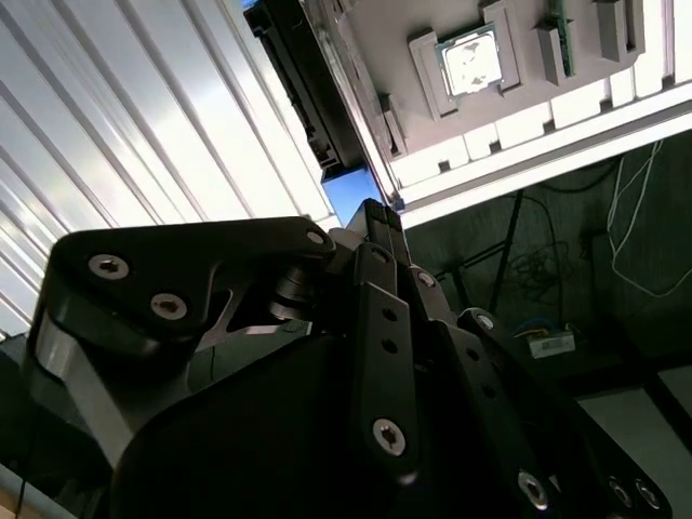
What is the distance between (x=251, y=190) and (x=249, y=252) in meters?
0.265

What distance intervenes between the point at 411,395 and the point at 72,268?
0.061m

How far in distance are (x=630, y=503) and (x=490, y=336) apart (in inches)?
1.80

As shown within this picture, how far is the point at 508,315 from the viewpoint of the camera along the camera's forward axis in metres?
1.481

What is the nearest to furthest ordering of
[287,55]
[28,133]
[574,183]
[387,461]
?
1. [387,461]
2. [287,55]
3. [28,133]
4. [574,183]

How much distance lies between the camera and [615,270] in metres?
1.375

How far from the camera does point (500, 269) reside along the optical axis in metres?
1.140

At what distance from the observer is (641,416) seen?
152.8 centimetres

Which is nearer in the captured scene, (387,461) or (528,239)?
(387,461)

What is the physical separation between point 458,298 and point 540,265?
0.910 feet

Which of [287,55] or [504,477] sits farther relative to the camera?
[287,55]

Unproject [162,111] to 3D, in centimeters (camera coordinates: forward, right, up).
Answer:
(31.6, -13.5, 10.8)

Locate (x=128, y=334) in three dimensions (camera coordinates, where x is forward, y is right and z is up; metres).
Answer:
(0.068, -0.034, -0.012)

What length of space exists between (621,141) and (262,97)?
268 mm

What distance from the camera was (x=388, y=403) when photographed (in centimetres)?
7.1

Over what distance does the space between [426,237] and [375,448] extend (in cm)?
128.4

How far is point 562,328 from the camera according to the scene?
151.0 centimetres

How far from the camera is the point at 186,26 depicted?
0.284 metres

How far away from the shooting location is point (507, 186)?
1.111 ft

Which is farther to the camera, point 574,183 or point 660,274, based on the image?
point 660,274

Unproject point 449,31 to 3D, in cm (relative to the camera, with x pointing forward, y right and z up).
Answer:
(27.3, 6.7, 14.5)

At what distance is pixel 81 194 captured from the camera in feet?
1.166

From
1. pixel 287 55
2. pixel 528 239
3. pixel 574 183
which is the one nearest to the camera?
pixel 287 55
